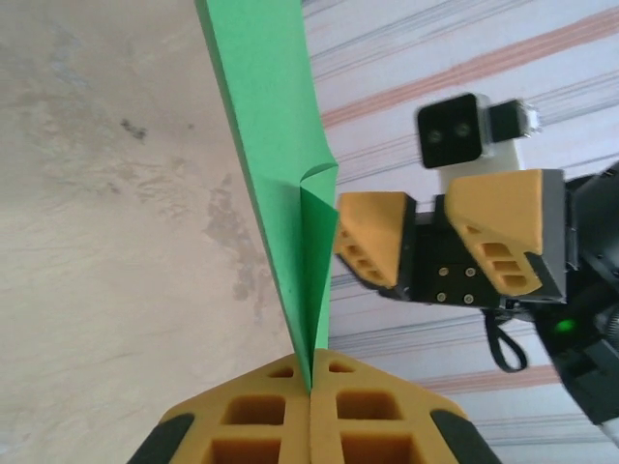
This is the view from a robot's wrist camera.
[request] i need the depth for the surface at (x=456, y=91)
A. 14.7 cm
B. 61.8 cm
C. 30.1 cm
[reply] B. 61.8 cm
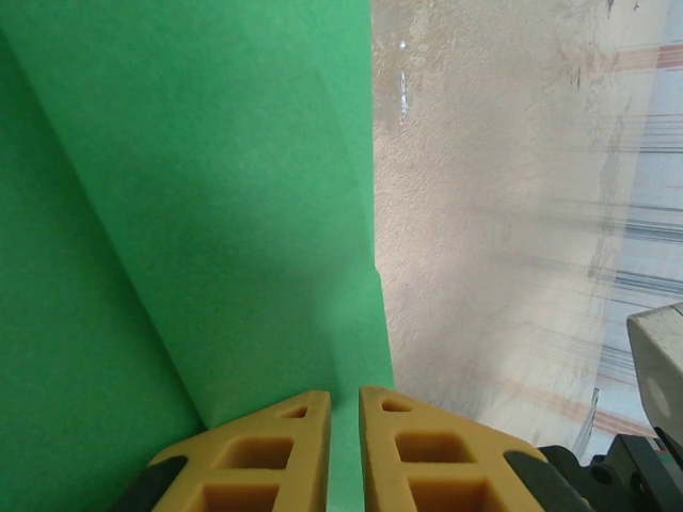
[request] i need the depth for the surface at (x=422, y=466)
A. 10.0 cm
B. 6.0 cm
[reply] B. 6.0 cm
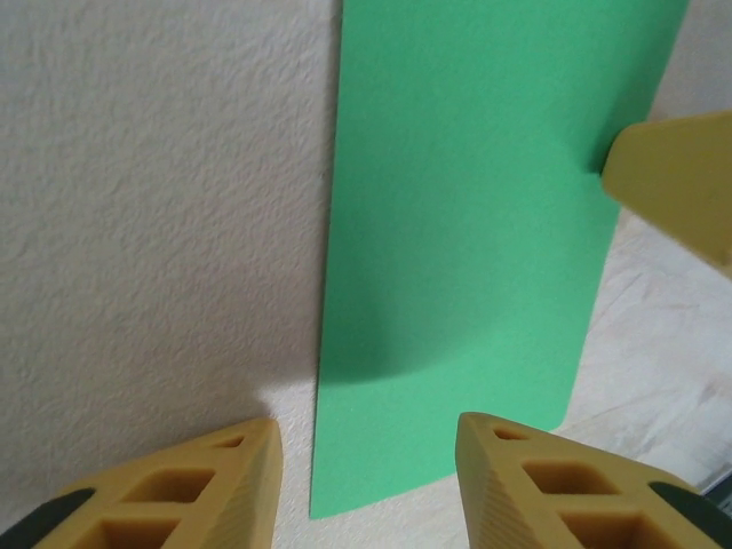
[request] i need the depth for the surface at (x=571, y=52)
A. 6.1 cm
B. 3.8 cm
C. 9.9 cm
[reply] C. 9.9 cm
